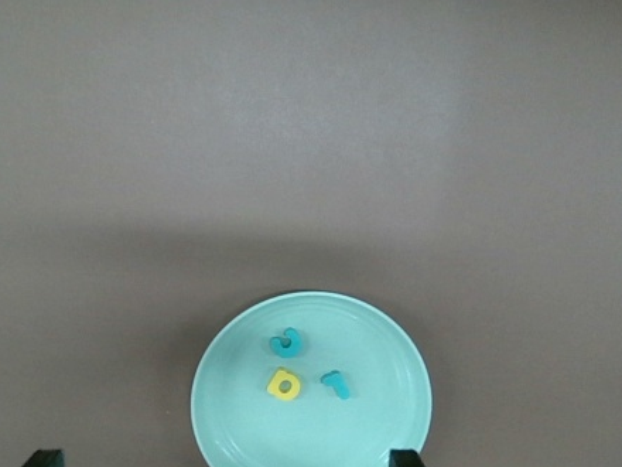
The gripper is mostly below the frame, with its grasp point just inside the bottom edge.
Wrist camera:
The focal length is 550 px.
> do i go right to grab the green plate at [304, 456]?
Yep
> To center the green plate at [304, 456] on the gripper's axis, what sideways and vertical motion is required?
4.6 centimetres to the right, 14.1 centimetres down
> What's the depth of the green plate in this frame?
47.6 centimetres
